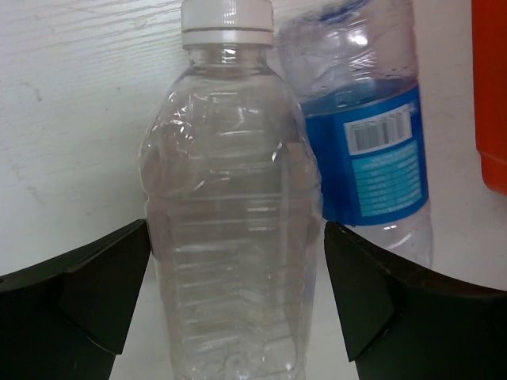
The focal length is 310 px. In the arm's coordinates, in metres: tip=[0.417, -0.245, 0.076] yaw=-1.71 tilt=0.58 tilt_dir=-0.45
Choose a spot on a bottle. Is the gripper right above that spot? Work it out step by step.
Bottle: at (375, 188)
Where the gripper would land: (231, 214)
Gap right in the picture ≈ 0.071 m
Gap up in the picture ≈ 0.015 m
Picture right, in the arm's axes = (cos(yaw), sin(yaw)) = (cos(-1.71), sin(-1.71)) = (-0.139, -0.990)
Picture up, in the arm's axes = (-sin(yaw), cos(yaw)) = (0.990, -0.139)
Move = gap right × picture right + gap up × picture up = 0.071 × (-0.139, -0.990) + 0.015 × (0.990, -0.139) = (0.005, -0.072) m
Target = tip + move = (0.417, -0.245) + (0.005, -0.072) = (0.422, -0.317) m
Distance to move = √(0.005² + (-0.072)²) = 0.072 m
Lined up (within 0.02 m)? 0.072 ≥ 0.02, so no
